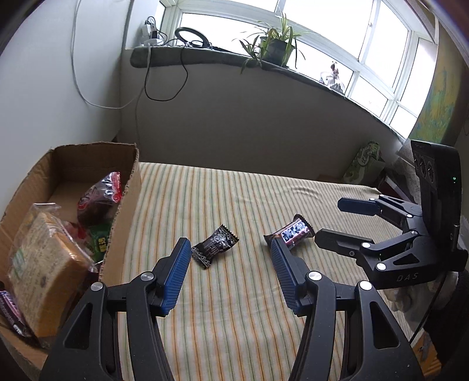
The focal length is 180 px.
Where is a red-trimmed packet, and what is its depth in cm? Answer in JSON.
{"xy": [99, 196], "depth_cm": 14.6}
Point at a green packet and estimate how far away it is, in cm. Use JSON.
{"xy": [101, 240], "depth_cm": 14.6}
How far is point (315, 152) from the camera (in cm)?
74.9
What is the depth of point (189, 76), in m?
0.482
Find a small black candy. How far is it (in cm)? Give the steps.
Position in the image: (215, 246)
Opposite edges: (195, 261), (230, 231)
Span in pixels = √((230 - 195)² + (261 - 231)²) = 46 px
True span ≈ 5.1 cm
Depth = focal length · true span / span in pixels = 180 · 5.1 / 46 = 20.0 cm
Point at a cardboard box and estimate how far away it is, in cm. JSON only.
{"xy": [123, 222], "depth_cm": 14.5}
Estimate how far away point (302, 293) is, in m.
0.068
